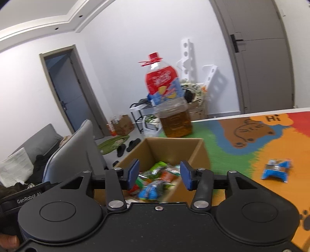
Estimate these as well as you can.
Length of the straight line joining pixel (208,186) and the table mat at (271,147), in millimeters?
336 millimeters.
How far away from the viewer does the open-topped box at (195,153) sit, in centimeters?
23 centimeters.
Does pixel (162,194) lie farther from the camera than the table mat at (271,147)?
No.
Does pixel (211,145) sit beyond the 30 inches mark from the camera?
No.
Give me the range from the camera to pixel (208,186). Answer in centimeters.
7 centimeters.
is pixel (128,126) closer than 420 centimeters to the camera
Yes.
